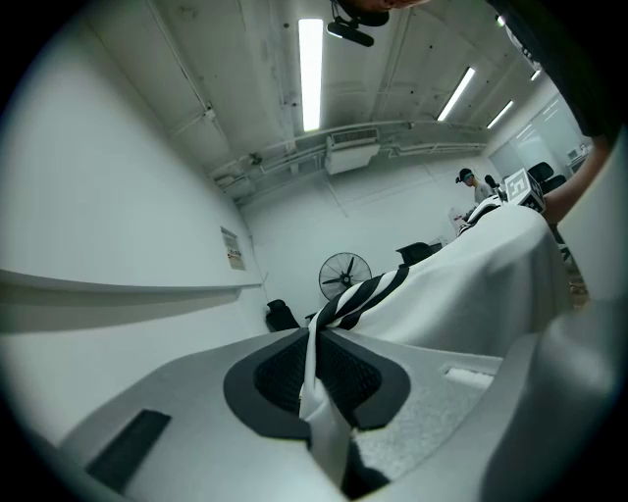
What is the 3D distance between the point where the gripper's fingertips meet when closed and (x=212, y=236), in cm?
175.0

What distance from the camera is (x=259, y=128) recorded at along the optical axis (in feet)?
5.485

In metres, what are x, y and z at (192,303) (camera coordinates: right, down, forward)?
(-1.011, 0.441, 0.999)

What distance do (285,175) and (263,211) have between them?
0.863 metres

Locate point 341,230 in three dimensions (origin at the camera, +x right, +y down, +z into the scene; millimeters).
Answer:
(513, -367, 2697)

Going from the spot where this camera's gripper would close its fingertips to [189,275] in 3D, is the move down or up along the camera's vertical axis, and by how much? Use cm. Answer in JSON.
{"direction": "down", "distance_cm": 13.0}

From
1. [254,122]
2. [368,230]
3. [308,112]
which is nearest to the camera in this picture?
[308,112]

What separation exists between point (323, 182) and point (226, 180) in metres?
1.821

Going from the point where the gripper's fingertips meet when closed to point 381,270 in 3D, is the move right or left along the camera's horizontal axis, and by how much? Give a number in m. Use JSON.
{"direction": "right", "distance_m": 1.211}

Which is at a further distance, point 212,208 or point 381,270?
point 381,270

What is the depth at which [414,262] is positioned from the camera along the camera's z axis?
113.9 cm

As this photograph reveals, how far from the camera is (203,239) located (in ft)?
4.136

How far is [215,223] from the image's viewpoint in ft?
5.234

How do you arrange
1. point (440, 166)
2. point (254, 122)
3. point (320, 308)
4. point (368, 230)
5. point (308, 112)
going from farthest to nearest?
1. point (440, 166)
2. point (368, 230)
3. point (320, 308)
4. point (254, 122)
5. point (308, 112)

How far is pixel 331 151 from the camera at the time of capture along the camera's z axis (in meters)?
2.224

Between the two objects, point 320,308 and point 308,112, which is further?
point 320,308

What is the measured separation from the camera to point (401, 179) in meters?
2.972

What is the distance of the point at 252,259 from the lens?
2400 millimetres

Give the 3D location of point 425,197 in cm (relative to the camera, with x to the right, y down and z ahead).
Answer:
(260.2, -124.9, 289.8)

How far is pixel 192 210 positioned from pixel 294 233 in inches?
66.60

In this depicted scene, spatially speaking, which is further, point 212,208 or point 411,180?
point 411,180

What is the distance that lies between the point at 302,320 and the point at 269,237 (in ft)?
5.131

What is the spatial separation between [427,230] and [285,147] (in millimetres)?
3227

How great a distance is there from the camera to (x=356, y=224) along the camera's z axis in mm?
2728

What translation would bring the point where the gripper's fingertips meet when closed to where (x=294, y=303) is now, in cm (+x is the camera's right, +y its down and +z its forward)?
(-33.1, 83.4, 229.2)

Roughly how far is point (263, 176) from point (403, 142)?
3290 mm

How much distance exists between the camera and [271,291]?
2.429 metres
